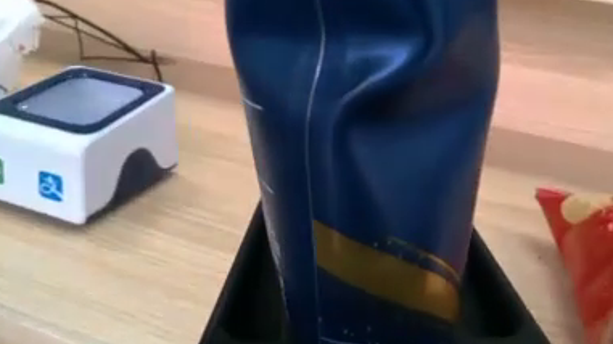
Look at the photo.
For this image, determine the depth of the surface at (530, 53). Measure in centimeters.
about 58.1 cm
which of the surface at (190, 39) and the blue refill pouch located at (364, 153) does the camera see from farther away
the surface at (190, 39)
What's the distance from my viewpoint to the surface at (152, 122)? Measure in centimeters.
about 37.8 cm
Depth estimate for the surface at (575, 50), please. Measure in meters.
about 0.563 m
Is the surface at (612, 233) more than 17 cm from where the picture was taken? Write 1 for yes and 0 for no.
1
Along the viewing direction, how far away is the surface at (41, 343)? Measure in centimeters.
about 26.0 cm
